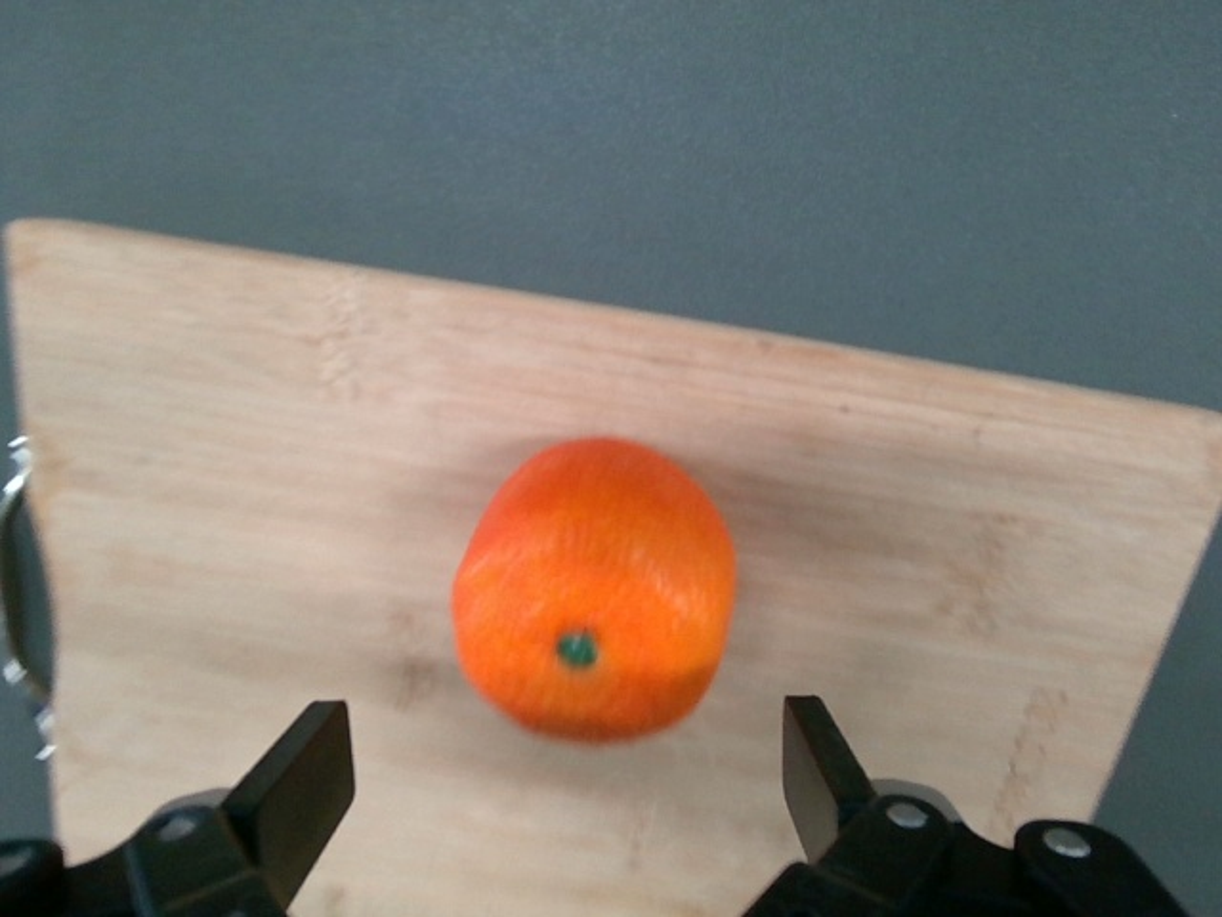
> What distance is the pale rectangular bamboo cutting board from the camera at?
Roughly 8.1 inches.
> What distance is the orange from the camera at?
Roughly 6.1 inches.
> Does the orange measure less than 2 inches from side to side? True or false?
False.
